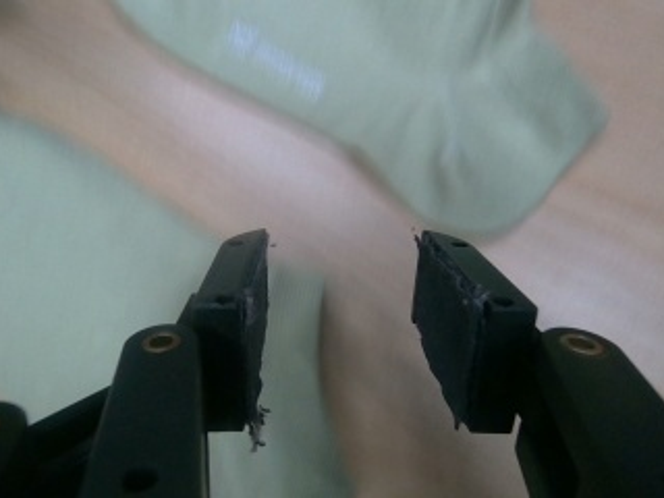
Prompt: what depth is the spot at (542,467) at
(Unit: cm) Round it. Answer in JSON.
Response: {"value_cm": 7}

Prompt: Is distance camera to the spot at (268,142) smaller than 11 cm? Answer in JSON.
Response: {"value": false}

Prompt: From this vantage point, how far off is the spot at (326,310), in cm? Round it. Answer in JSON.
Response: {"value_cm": 14}

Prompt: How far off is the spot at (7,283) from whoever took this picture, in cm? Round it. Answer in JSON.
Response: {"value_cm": 14}

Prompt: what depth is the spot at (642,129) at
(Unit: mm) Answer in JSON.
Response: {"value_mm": 163}

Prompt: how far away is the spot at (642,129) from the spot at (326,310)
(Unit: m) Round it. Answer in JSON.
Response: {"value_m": 0.13}

